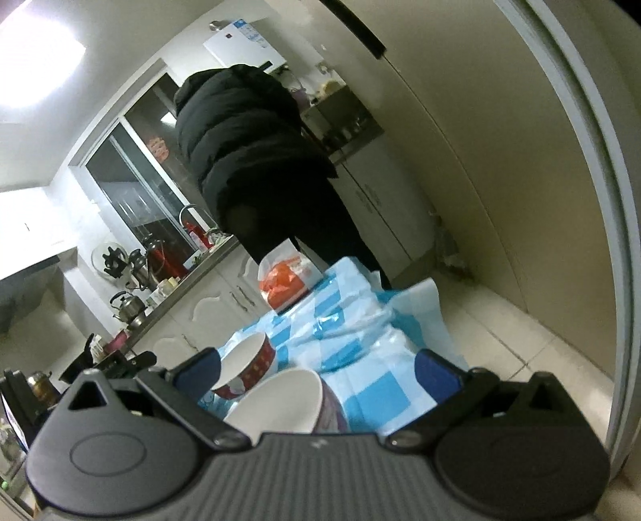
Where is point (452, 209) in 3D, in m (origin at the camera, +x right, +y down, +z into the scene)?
(0.417, -0.228, 0.861)

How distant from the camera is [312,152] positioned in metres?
0.89

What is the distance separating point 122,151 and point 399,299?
2.25 m

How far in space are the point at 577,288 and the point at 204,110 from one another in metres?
1.11

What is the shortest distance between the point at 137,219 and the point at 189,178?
1.631 feet

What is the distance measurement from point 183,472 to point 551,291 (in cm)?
77.8

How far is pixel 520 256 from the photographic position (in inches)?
24.84

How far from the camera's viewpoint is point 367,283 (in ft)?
1.42

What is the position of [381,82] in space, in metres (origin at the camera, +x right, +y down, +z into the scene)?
(0.157, -0.509, 0.633)

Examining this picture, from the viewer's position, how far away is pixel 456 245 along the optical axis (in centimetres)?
108.6

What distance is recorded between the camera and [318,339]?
15.07 inches

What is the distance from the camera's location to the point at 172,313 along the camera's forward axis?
4.508 feet

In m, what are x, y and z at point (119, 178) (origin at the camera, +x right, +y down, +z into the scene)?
(-1.465, -0.754, 1.730)

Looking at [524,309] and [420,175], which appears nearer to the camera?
[524,309]

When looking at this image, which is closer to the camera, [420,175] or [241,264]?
[420,175]

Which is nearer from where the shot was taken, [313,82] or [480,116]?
[480,116]

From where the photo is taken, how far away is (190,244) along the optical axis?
189.3 centimetres

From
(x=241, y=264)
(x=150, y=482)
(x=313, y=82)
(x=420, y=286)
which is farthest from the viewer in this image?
(x=313, y=82)

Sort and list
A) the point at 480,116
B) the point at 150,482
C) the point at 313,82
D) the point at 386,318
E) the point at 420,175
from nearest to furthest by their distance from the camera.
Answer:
the point at 150,482 → the point at 386,318 → the point at 480,116 → the point at 420,175 → the point at 313,82

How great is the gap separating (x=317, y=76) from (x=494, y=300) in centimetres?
158.4

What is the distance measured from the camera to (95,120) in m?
1.43

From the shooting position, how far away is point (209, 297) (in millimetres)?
1354

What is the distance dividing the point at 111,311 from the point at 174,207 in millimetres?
846
